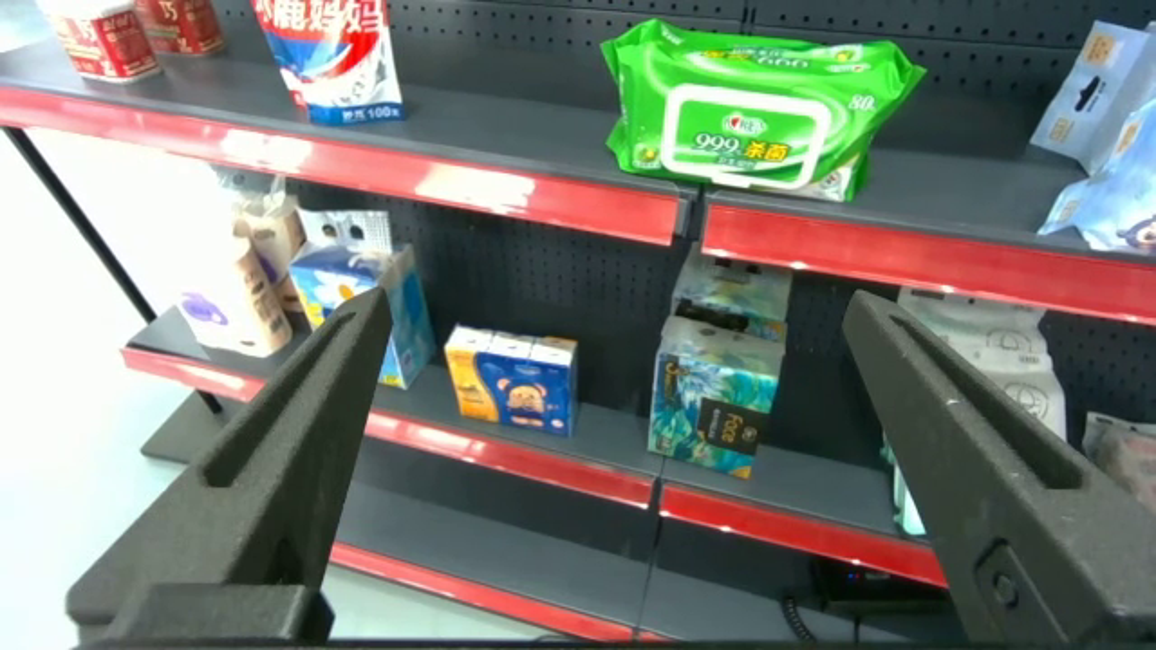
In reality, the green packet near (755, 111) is 108 mm wide.
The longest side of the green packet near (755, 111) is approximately 188 mm.
